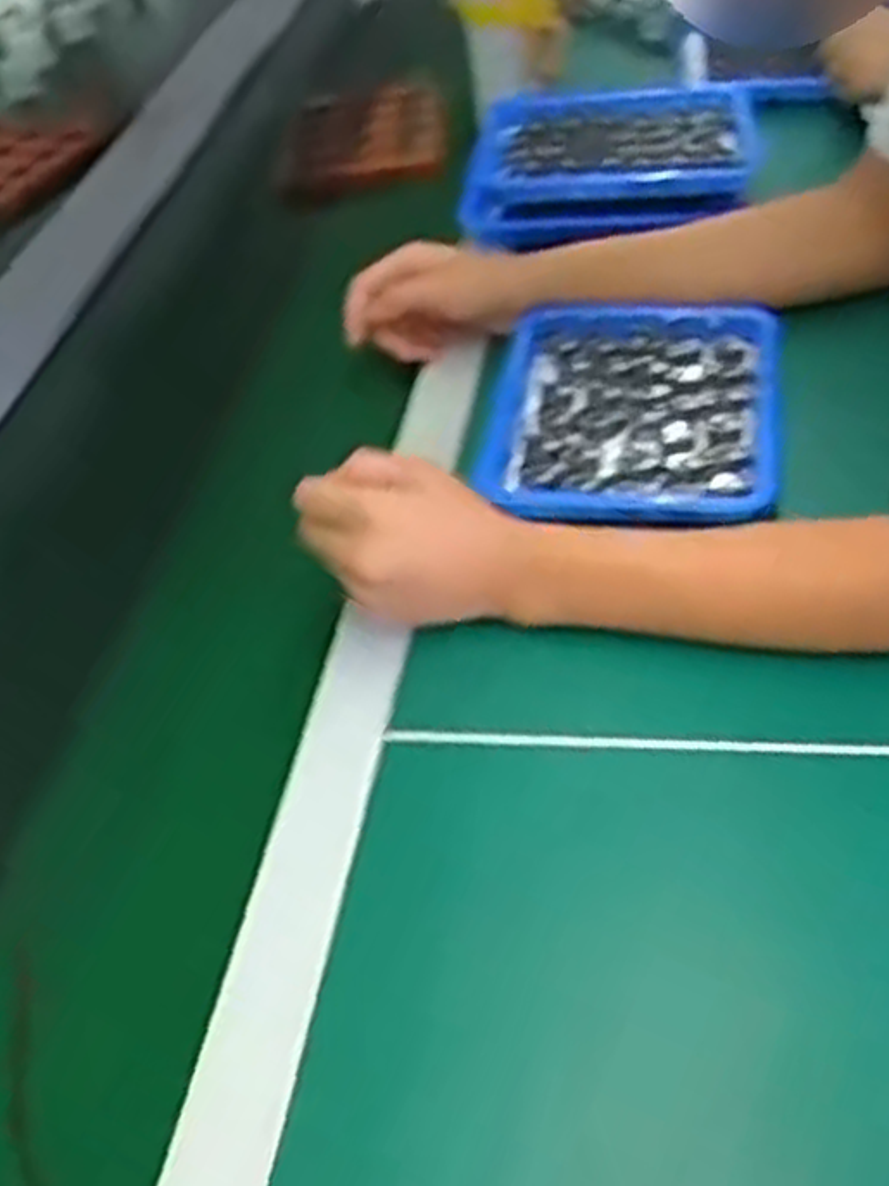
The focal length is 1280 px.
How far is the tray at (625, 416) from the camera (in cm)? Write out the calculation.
Opposite edges: (486, 420), (780, 420)
Actual span ~ 18.5 cm
Span in the image = 780 - 486 = 294 px
Distance from the camera = focal length * actual span / span in the image = 1280 * 18.5 / 294 = 80.5 cm
